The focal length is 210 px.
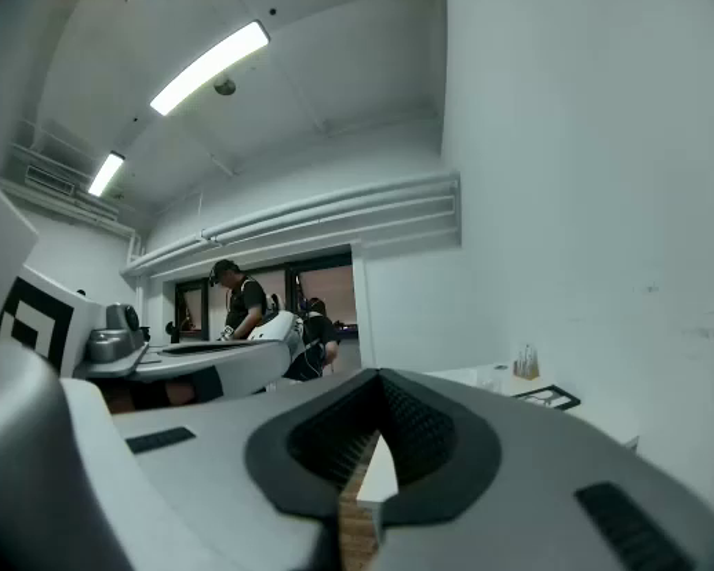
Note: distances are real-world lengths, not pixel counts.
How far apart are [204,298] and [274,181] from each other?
1.792 m

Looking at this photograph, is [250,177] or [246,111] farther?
[250,177]

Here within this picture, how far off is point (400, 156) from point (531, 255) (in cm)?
166.7

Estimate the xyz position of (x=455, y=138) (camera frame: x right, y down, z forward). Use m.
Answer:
(0.668, -1.018, 1.140)

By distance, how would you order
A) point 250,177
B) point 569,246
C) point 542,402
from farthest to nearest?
point 250,177 → point 542,402 → point 569,246

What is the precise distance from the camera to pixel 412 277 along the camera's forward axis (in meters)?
1.771

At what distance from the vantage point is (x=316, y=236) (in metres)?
2.045

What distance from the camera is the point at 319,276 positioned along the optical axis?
91.36 inches

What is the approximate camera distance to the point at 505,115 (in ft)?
1.660

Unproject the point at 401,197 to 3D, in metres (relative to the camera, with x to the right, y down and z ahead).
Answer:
(0.352, -0.702, 1.550)

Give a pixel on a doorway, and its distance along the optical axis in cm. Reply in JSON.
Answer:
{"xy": [193, 309], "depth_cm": 265.5}

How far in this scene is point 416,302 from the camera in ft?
5.690

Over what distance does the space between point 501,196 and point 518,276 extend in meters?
0.370

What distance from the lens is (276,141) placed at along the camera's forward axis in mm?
2128

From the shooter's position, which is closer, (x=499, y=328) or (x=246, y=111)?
(x=499, y=328)

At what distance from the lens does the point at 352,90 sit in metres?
1.568

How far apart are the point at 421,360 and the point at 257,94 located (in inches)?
117.28

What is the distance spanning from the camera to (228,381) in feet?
0.352
